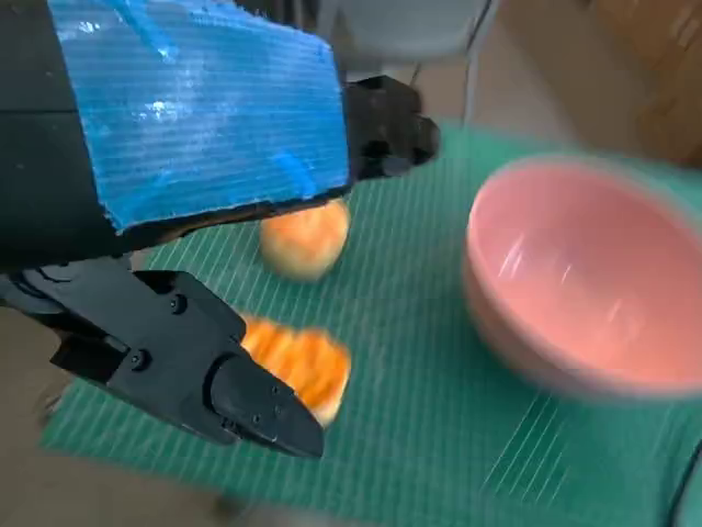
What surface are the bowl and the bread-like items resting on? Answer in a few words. A green mat with lines
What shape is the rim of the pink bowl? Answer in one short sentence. The rim of the pink bowl is round.
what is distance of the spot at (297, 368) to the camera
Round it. 27 centimeters
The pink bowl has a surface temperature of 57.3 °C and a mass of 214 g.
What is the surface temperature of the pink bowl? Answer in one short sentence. The pink bowl's surface temperature is 57.3 °C.
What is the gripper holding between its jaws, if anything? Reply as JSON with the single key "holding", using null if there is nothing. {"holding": null}
